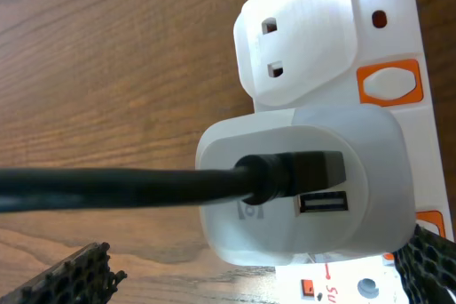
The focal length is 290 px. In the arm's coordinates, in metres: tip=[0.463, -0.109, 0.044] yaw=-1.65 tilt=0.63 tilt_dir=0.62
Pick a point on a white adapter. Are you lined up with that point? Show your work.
White adapter: pixel (282, 232)
Where the gripper would land, going straight down: (240, 260)
Offset right in the image ≈ 0.015 m
Offset up in the image ≈ 0.011 m
Image right, in the arm's axes = (cos(yaw), sin(yaw)) = (cos(-1.65), sin(-1.65)) = (-0.079, -0.997)
Image up, in the arm's axes = (-sin(yaw), cos(yaw)) = (0.997, -0.079)
Move = offset right × image right + offset up × image up = 0.015 × (-0.079, -0.997) + 0.011 × (0.997, -0.079) = (0.010, -0.016) m
Goal = tip + move = (0.463, -0.109) + (0.010, -0.016) = (0.473, -0.125) m
Length of the move = √(0.010² + (-0.016)²) = 0.019 m
Lined up (within 0.02 m)? 0.019 < 0.02, so yes
